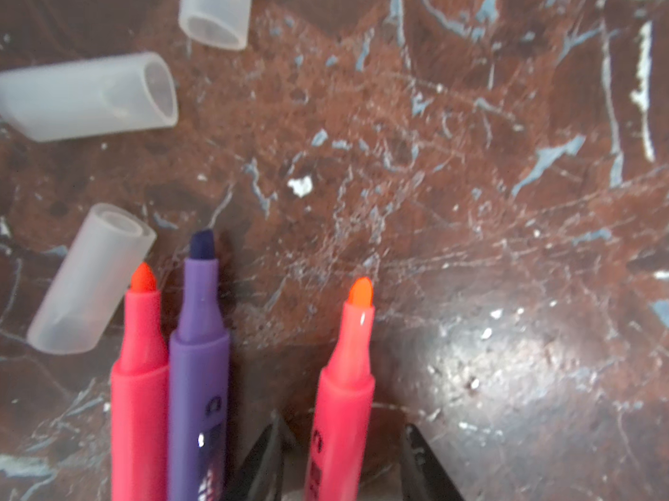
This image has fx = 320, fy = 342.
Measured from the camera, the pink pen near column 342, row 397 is 8 cm away.
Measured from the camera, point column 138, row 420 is 8 cm away.
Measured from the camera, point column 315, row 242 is 9 cm away.
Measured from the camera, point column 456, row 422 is 9 cm away.
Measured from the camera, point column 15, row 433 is 10 cm away.
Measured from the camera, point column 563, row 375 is 9 cm away.
